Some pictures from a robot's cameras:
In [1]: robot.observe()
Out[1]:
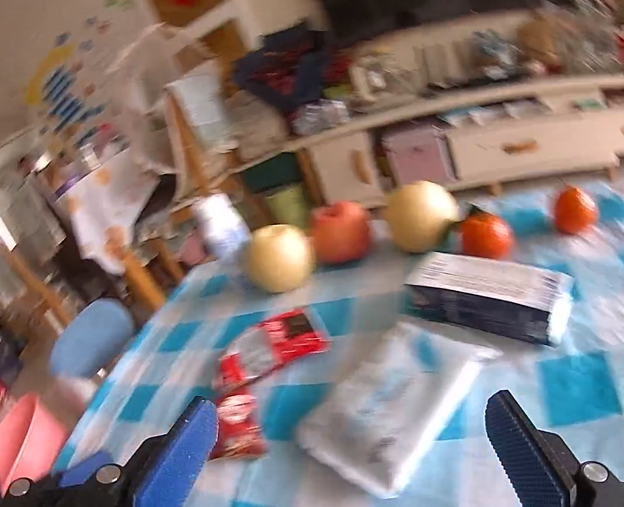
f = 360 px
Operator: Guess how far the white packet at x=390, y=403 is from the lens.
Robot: 220 mm.
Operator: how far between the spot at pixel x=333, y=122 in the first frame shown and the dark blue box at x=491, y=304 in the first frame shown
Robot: Roughly 1245 mm.
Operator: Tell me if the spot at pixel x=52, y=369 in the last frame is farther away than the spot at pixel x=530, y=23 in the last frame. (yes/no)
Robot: no
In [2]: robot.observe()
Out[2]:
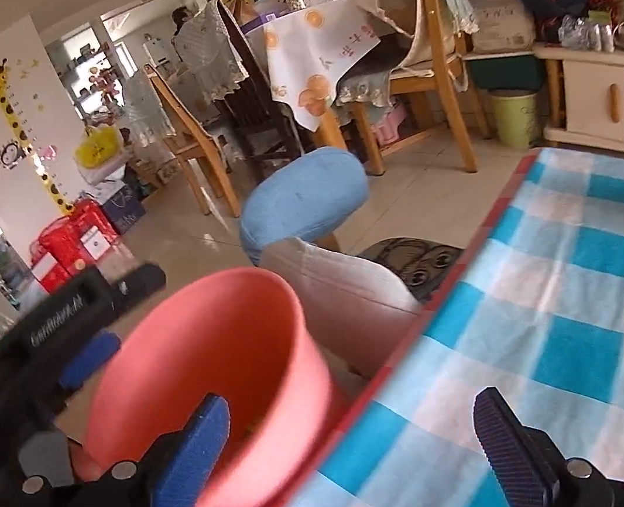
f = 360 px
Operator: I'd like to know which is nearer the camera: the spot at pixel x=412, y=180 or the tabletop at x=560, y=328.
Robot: The nearer one is the tabletop at x=560, y=328.
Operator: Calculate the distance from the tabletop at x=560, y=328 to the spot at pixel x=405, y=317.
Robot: Approximately 119 mm.
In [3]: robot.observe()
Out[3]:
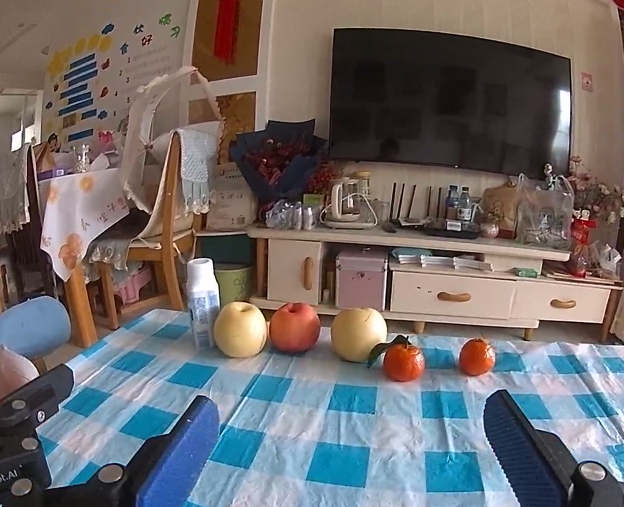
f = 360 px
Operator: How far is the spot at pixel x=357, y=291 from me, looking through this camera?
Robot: Looks like 1504 mm.
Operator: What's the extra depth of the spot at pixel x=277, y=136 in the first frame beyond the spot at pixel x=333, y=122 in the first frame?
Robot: 231 mm more distance.
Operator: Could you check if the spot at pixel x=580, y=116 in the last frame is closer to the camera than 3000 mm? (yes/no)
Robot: yes
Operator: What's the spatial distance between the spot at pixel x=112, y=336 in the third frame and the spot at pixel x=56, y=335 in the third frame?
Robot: Around 352 mm.
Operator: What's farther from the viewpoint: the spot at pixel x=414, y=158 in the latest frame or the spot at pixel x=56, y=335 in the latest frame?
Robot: The spot at pixel x=414, y=158 in the latest frame is farther.
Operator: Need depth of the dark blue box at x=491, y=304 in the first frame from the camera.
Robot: The camera is 243 mm from the dark blue box at x=491, y=304 in the first frame.
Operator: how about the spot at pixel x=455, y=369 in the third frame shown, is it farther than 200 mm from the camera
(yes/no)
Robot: yes
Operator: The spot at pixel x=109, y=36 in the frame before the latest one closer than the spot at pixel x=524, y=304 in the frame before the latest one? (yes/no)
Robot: no
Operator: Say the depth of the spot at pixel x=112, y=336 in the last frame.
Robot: Approximately 551 mm.
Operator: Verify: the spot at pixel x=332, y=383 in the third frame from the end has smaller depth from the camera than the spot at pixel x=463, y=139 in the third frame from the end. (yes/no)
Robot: yes
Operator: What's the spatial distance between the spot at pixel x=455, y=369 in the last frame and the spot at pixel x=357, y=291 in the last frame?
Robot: 1044 mm or so.
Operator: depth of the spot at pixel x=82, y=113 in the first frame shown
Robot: 1992 mm from the camera.
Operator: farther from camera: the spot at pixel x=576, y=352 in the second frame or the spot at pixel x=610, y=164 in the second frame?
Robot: That would be the spot at pixel x=610, y=164 in the second frame.
